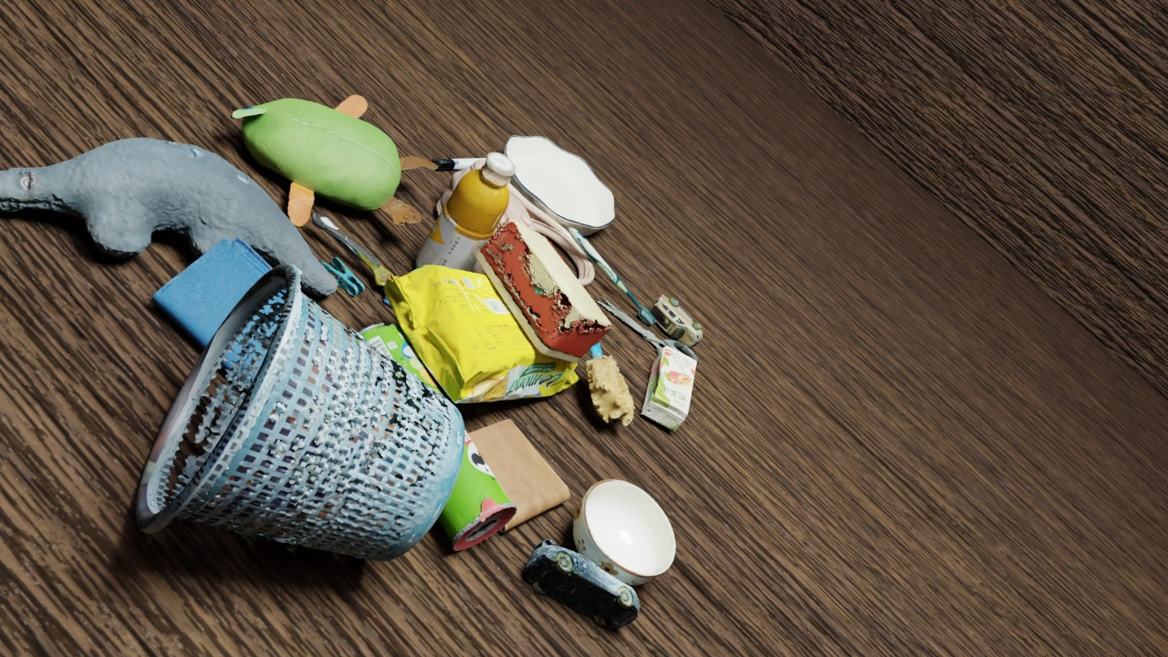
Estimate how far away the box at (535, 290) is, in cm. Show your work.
Opposite edges: (495, 230), (587, 351)
Real size ~ 17.4 cm
Apparent size = sqrt((587 - 495)**2 + (351 - 230)**2) = 152 px
Focal length ~ 840 px
Distance = focal length * real size / apparent size = 840 * 17.4 / 152 = 96.2 cm
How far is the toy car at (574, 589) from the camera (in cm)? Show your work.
Opposite edges: (528, 557), (638, 614)
Real size ~ 12.1 cm
Apparent size = sqrt((638 - 528)**2 + (614 - 557)**2) = 124 px
Distance = focal length * real size / apparent size = 840 * 12.1 / 124 = 82.0 cm
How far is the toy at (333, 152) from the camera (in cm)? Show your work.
Opposite edges: (232, 112), (422, 219)
Real size ~ 27.1 cm
Apparent size = sqrt((422 - 232)**2 + (219 - 112)**2) = 218 px
Distance = focal length * real size / apparent size = 840 * 27.1 / 218 = 104.4 cm
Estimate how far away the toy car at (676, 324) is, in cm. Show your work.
Opposite edges: (656, 300), (697, 343)
Real size ~ 8.9 cm
Apparent size = sqrt((697 - 656)**2 + (343 - 300)**2) = 59 px
Distance = focal length * real size / apparent size = 840 * 8.9 / 59 = 126.7 cm
